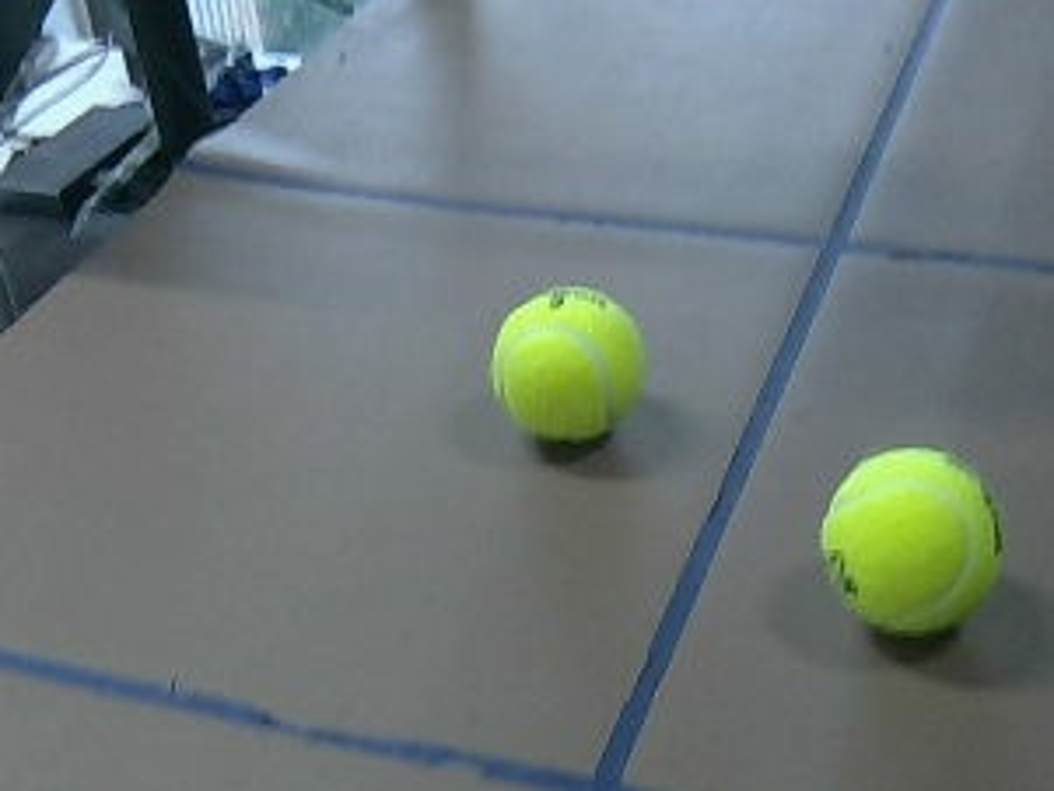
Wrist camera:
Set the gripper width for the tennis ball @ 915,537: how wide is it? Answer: Best guess: 65 mm.
